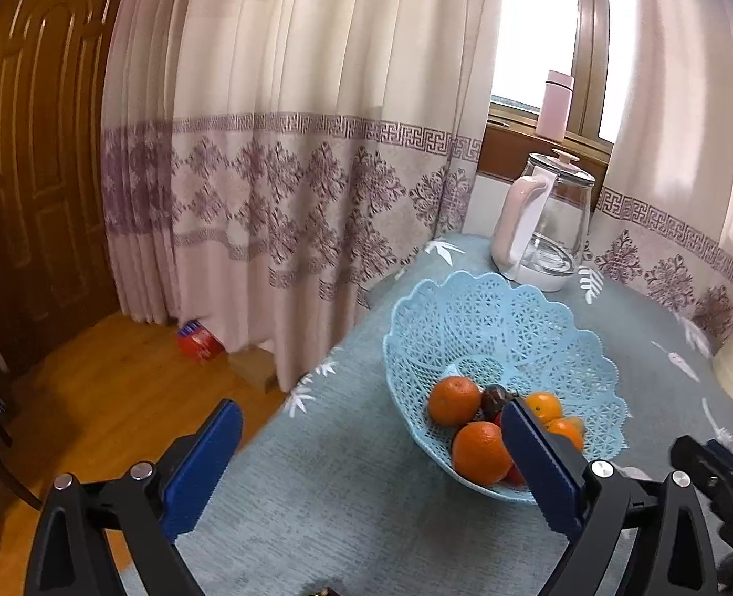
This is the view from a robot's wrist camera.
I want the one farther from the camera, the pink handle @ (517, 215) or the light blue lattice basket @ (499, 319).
The pink handle.

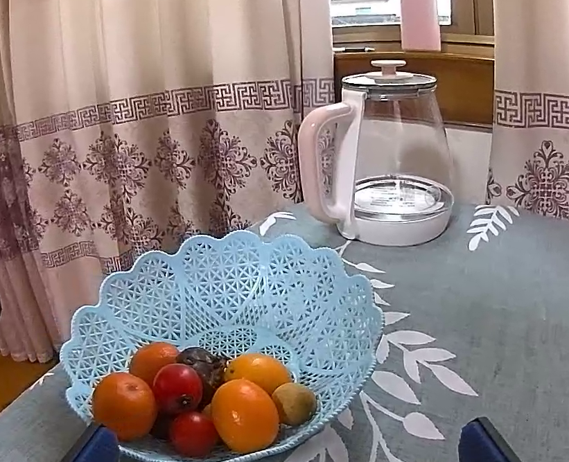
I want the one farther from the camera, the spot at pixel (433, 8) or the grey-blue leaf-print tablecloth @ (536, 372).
The spot at pixel (433, 8).

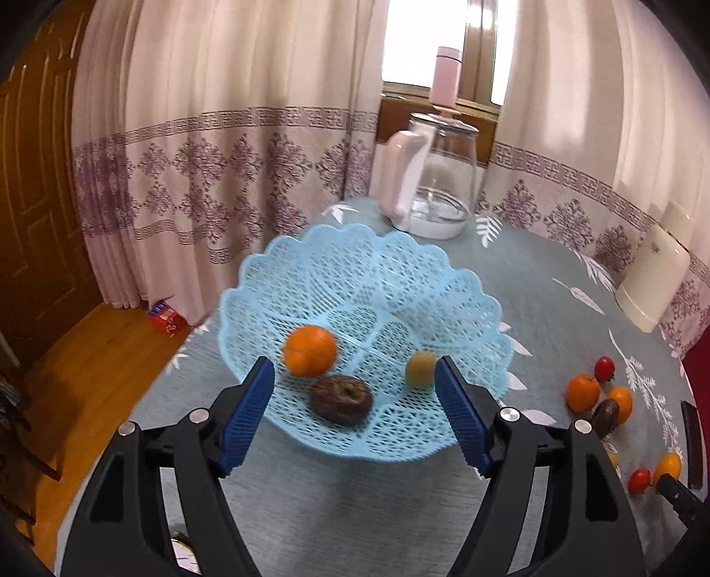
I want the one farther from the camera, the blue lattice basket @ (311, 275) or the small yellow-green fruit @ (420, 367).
The blue lattice basket.

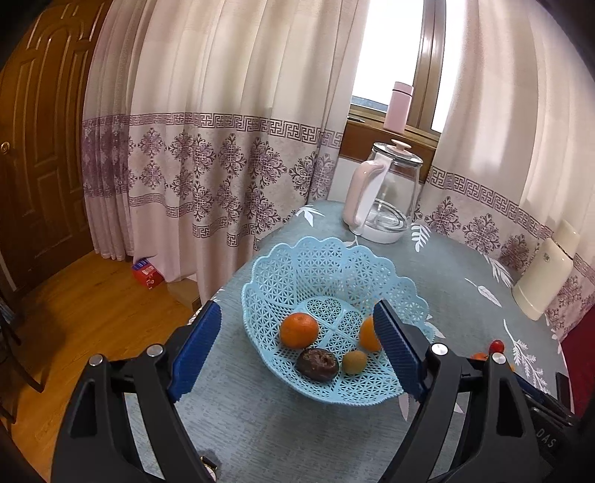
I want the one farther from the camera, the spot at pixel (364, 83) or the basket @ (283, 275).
The spot at pixel (364, 83).

